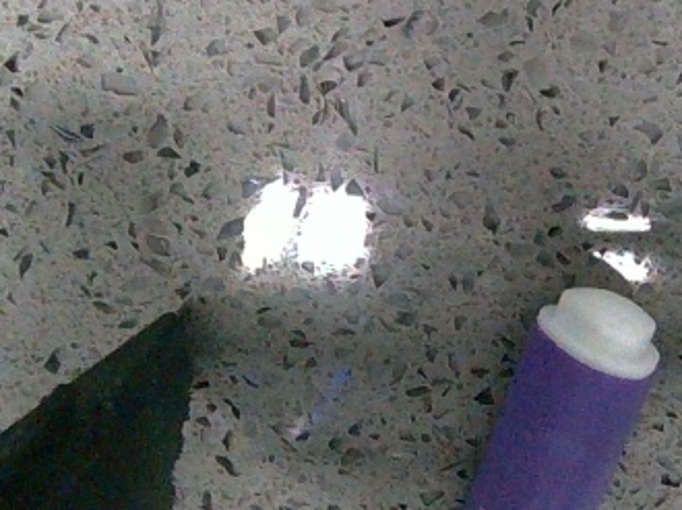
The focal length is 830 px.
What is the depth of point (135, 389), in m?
0.082
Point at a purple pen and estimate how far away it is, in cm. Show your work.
Location: (587, 362)
Edges: (484, 461), (597, 506)
Size in the image = √((597 − 484)² + (506 − 461)²) = 122 px
Real size ≈ 1.5 cm
Depth = focal length × real size ÷ size in the image = 830 × 1.5 ÷ 122 = 10.2 cm
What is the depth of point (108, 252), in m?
0.105
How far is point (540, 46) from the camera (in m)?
0.101
